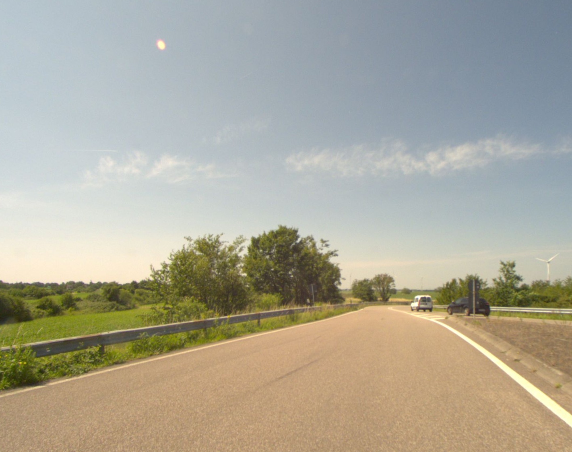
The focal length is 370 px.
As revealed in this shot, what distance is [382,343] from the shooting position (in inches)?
411

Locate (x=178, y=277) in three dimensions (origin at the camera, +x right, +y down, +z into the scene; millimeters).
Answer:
(-6306, 3124, 22090)

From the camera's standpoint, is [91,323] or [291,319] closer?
[291,319]

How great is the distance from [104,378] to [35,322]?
67726 mm

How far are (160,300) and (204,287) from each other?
277 cm

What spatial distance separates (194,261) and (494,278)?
3125 centimetres

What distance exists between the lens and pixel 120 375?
741cm

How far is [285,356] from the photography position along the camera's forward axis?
878 cm

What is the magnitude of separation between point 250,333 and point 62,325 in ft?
191

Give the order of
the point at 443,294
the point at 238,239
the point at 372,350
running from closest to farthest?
the point at 372,350
the point at 238,239
the point at 443,294

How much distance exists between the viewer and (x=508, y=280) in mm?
35593

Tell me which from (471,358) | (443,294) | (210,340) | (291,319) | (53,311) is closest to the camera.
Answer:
(471,358)

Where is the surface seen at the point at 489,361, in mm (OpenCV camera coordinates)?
(4476, 2923, 7368)

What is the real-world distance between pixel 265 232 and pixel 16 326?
4499cm

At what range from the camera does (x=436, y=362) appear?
739 centimetres

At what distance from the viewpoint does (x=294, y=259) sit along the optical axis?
3513cm

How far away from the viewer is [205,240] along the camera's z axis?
2181cm

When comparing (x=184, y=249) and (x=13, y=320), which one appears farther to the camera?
(x=13, y=320)

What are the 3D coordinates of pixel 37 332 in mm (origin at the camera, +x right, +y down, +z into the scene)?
(-32741, 14163, 49480)

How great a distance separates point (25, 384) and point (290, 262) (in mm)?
27630

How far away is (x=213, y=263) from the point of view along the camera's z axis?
894 inches

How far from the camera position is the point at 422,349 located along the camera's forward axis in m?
9.05

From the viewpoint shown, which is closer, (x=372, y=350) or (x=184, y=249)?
(x=372, y=350)
